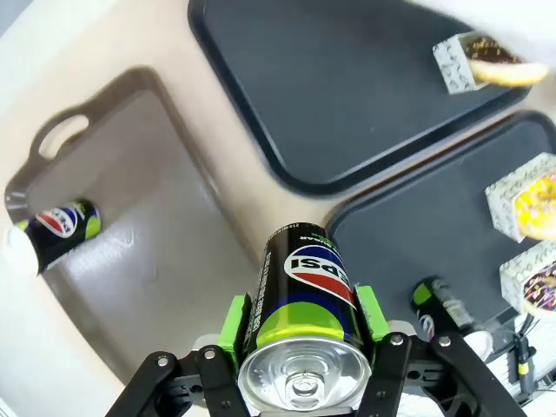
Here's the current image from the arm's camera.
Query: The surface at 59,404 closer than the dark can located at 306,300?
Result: no
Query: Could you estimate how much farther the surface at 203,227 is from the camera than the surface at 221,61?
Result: 5.4 cm
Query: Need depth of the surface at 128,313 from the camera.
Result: 36.4 cm
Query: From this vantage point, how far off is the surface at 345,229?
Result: 32.2 cm
